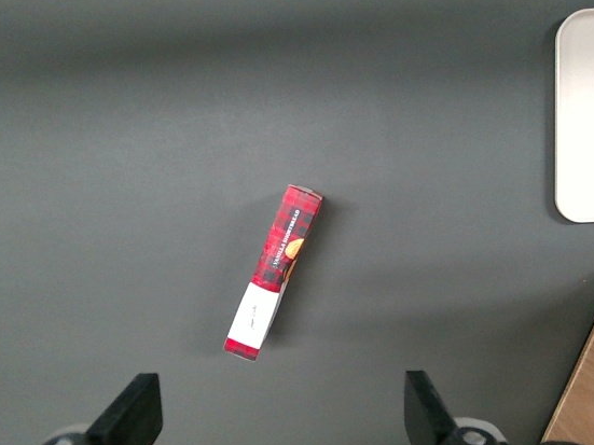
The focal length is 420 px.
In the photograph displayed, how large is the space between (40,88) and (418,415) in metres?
0.61

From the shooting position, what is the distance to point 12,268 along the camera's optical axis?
22.84 inches

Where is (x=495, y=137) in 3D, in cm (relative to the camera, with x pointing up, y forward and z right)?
(10.7, 52.2, 25.0)

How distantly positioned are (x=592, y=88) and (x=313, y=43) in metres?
0.35

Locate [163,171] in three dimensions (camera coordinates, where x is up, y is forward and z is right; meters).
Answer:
(0.066, 0.555, -0.174)

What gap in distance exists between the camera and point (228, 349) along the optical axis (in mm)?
525

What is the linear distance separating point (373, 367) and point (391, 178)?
0.26 meters

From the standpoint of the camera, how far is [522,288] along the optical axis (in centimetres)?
53.8

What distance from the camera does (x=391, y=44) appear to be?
52.1 cm

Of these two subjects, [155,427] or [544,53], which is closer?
[155,427]

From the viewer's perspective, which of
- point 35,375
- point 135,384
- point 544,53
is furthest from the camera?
point 35,375

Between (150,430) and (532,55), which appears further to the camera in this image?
(532,55)

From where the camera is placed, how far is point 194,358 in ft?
1.90

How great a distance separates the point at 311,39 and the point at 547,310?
0.47 metres

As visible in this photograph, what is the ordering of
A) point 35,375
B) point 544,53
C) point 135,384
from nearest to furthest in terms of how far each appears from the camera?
point 135,384, point 544,53, point 35,375

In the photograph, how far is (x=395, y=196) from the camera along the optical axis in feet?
1.76

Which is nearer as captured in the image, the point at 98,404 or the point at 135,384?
the point at 135,384

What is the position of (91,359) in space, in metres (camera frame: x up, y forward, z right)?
(-0.193, 0.589, -0.290)

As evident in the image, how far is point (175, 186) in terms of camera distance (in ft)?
1.82

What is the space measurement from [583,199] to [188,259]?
20.47 inches

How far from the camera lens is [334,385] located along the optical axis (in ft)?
1.87

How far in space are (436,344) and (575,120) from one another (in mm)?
336

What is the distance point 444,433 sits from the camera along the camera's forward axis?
0.10 m
